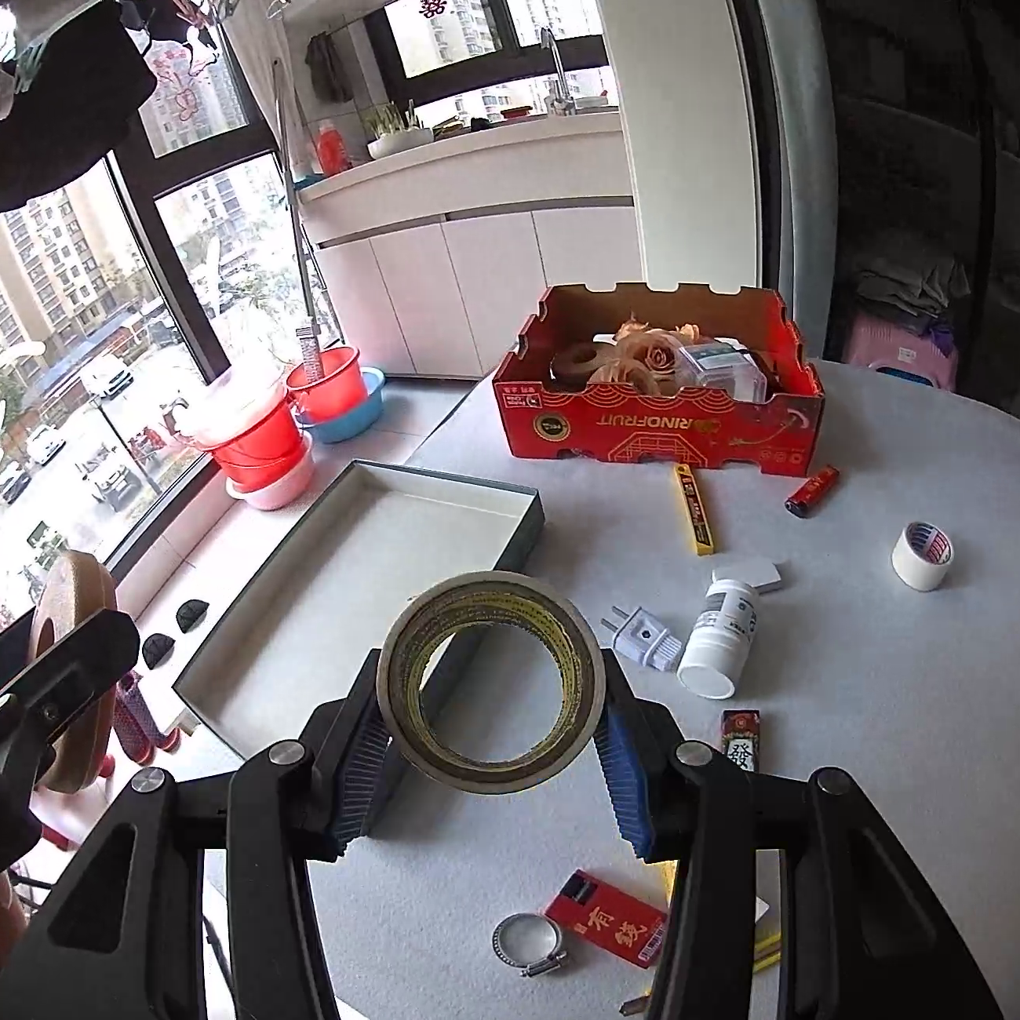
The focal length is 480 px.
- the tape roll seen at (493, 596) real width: 0.047 metres
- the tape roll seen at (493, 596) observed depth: 0.106 metres
